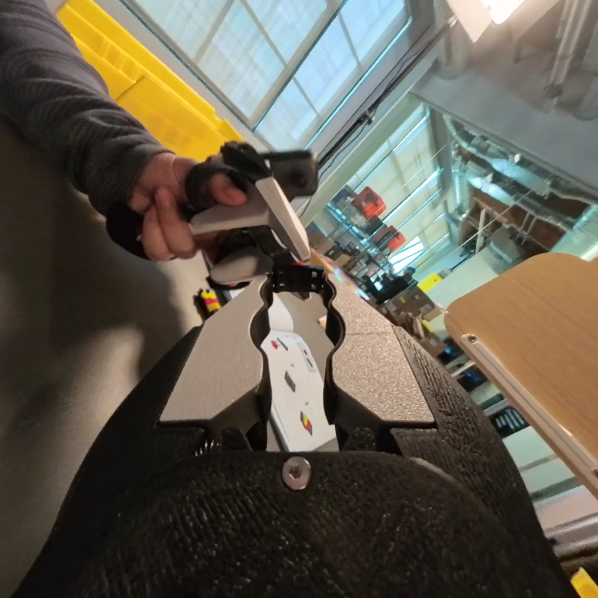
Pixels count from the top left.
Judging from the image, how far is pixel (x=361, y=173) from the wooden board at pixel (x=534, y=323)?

176.3 inches

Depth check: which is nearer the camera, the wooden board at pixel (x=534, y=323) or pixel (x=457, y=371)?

the wooden board at pixel (x=534, y=323)

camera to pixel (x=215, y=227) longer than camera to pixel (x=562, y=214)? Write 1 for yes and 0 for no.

0

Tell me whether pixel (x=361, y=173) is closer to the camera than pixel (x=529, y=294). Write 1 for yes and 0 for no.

0

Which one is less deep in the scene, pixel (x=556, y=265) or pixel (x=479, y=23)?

pixel (x=556, y=265)

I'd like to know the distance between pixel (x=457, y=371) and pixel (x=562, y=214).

151.9 inches

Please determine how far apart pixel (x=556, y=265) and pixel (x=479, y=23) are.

30.2 inches

